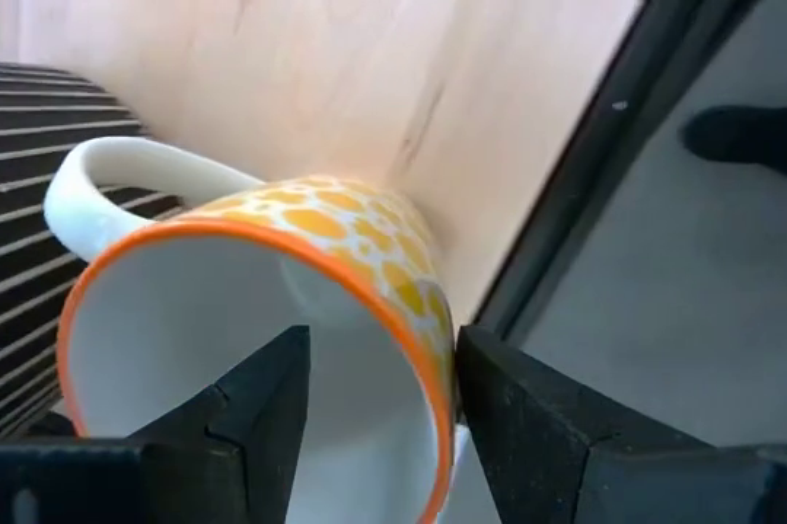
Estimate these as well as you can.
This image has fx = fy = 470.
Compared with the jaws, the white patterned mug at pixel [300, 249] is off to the left.
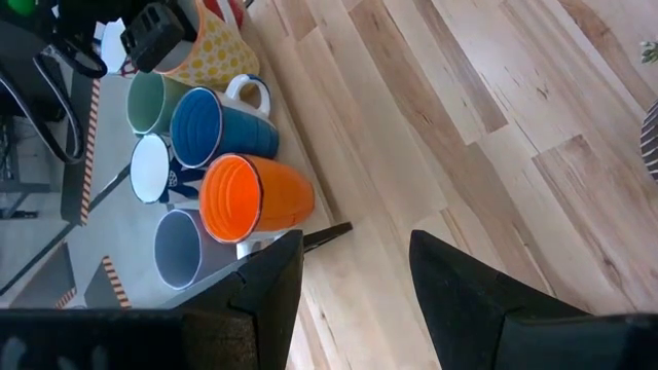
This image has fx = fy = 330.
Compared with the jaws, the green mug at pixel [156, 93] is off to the left.
